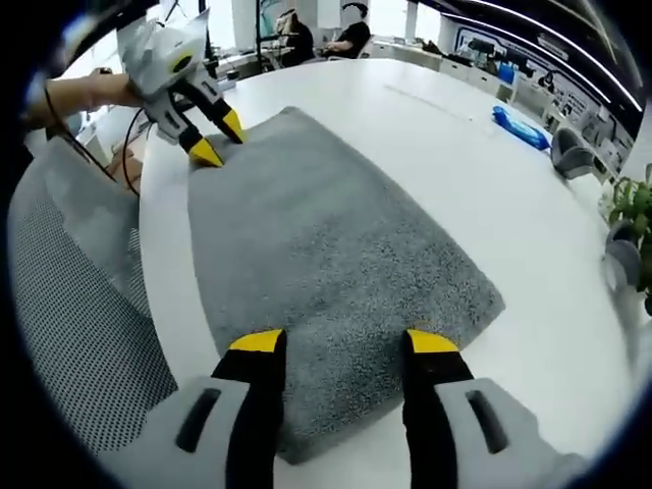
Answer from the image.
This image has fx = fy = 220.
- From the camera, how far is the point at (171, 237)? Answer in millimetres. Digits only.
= 171
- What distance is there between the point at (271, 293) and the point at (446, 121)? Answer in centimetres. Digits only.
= 40.0
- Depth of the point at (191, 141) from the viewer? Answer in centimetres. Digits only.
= 18.1
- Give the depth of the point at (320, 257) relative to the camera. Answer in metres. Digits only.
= 0.141
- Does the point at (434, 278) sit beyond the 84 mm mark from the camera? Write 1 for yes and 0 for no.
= 1
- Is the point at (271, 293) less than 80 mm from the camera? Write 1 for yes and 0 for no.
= 0
